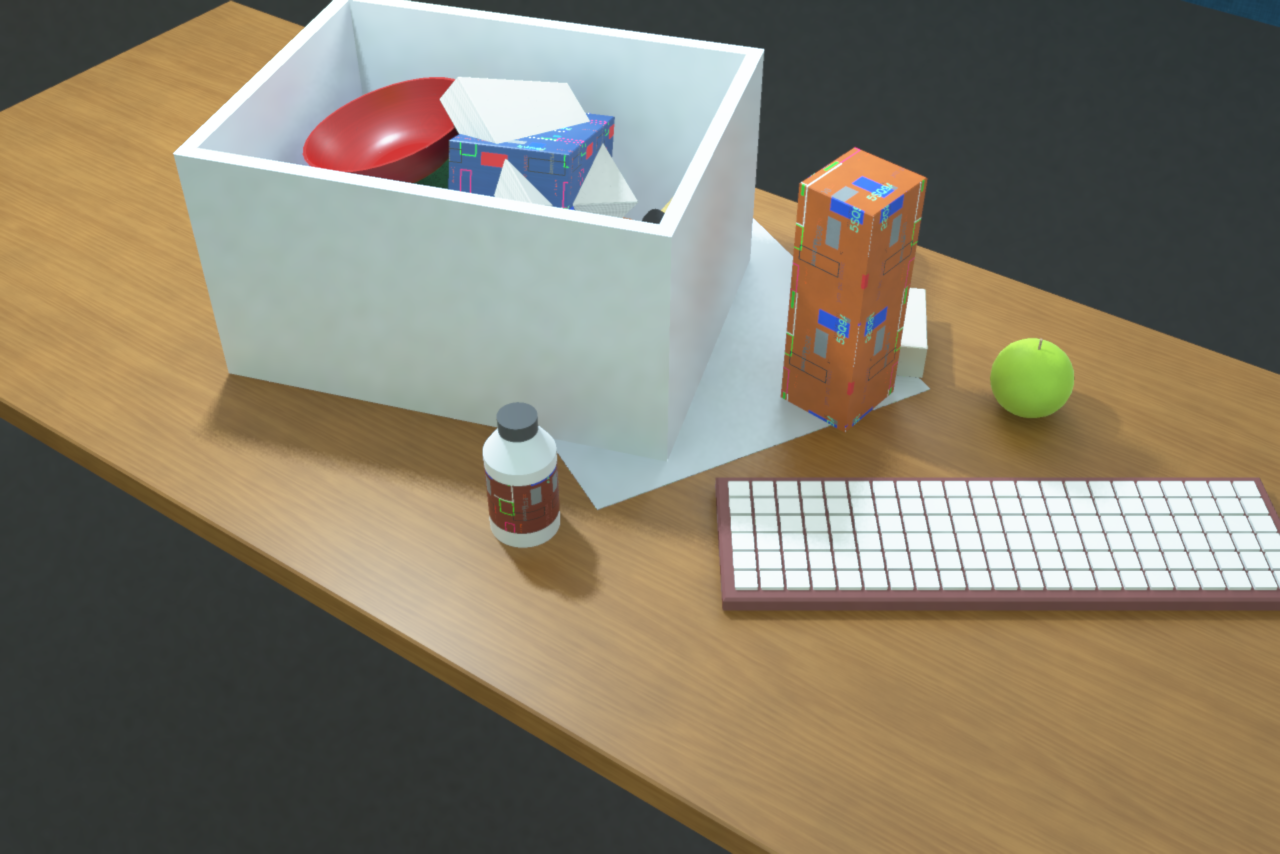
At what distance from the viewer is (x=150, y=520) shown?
2.27 meters

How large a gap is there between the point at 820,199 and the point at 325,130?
1.483ft

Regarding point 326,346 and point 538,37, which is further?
point 538,37

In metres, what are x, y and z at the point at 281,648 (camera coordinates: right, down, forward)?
(-0.532, 0.329, 2.076)

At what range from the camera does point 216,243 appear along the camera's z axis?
3.712ft

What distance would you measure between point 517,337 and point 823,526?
0.28m

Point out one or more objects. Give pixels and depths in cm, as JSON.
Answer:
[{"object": "bottle", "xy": [521, 478], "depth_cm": 102.5}, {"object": "box", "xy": [850, 285], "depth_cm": 107.9}]

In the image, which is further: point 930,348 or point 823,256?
point 930,348

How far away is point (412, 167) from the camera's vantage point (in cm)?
114.0

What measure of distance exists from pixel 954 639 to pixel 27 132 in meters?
1.15

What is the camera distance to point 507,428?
3.316 ft

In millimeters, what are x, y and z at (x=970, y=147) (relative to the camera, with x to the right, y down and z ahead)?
(745, -630, 3152)

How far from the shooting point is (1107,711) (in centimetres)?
96.0

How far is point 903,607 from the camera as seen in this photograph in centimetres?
102.2

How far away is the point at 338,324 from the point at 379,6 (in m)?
0.33

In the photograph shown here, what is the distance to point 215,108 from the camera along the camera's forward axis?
158.0 cm

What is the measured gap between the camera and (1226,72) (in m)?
3.42

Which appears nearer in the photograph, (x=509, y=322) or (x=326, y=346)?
(x=509, y=322)
